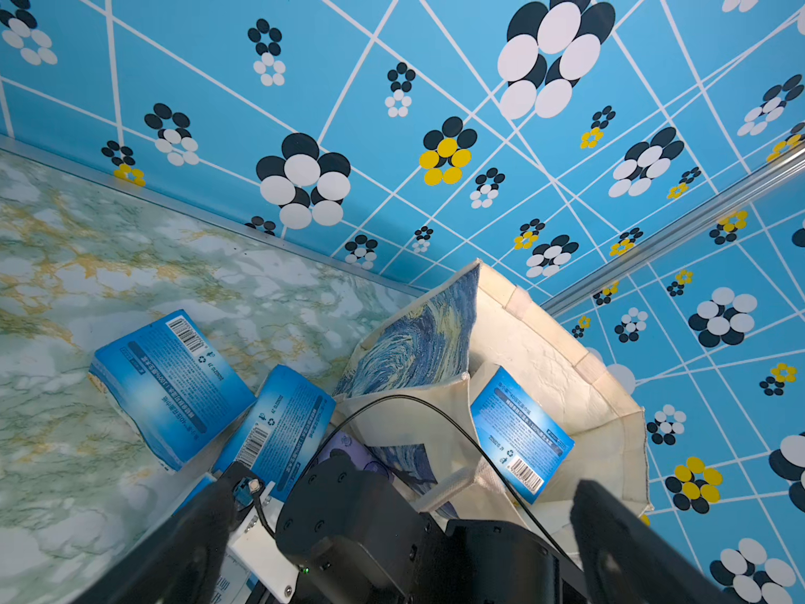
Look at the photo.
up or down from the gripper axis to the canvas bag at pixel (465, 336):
Down
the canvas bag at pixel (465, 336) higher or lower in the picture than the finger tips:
Higher
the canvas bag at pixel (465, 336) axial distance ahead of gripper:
24.2cm
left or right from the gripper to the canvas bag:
Right
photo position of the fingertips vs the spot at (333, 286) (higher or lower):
Lower
